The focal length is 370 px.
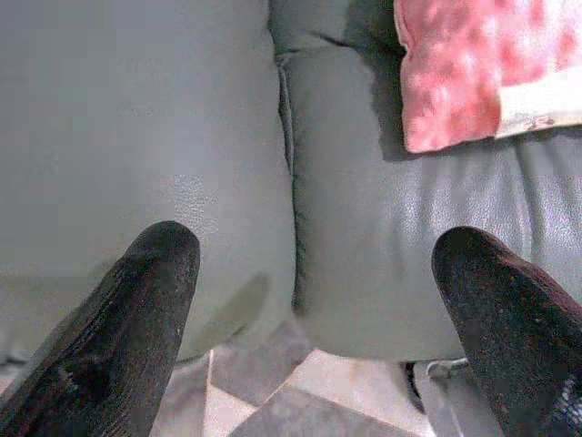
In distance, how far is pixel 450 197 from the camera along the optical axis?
0.732 ft

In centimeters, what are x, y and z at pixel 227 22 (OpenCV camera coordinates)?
(-3.8, -11.0, 20.4)

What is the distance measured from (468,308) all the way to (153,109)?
0.476 ft

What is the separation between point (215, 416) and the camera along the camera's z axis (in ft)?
2.30

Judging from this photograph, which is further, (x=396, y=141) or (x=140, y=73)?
(x=396, y=141)

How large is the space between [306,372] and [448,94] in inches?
23.80

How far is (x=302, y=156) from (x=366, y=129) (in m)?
0.04

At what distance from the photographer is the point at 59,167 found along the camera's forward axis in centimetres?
14.8

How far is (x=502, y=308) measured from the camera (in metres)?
0.07

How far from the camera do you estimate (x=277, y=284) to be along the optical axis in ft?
0.70

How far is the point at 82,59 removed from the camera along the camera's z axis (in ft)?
0.50

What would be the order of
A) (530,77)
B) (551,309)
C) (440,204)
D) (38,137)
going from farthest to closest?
(440,204)
(530,77)
(38,137)
(551,309)

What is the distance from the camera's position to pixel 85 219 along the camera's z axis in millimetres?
150

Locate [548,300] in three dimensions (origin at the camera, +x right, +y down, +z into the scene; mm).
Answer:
(44, 14, 65)

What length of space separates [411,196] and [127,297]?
0.19 metres

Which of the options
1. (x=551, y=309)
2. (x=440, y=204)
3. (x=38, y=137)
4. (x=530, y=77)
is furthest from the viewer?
(x=440, y=204)

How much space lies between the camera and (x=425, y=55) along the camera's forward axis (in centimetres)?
20.9

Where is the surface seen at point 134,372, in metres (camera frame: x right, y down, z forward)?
(-0.029, 0.027, 0.065)

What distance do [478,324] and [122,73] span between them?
163 mm

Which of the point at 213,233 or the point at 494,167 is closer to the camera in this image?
the point at 213,233

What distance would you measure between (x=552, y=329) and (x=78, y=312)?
0.265ft

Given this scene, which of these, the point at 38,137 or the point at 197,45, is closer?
the point at 38,137

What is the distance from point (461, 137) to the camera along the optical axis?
0.21 metres
